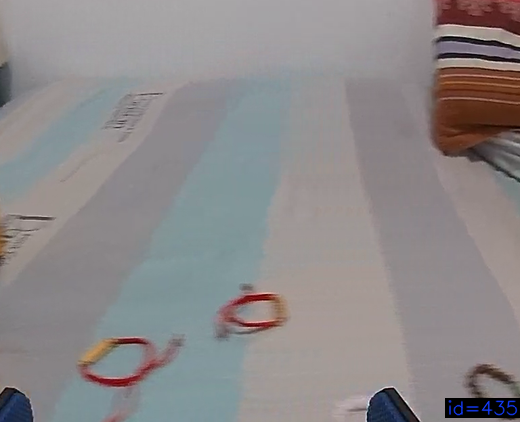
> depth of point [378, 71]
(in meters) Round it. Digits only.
1.14
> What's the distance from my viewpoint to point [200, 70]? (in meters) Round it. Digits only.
1.17
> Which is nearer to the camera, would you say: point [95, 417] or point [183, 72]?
point [95, 417]
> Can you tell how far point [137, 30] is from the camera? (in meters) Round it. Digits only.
1.12
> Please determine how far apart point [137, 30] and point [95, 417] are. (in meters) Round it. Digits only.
1.12
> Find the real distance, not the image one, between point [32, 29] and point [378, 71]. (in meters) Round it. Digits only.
1.07
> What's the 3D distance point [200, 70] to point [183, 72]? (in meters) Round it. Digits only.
0.05
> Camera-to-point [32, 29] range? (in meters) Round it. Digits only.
1.11
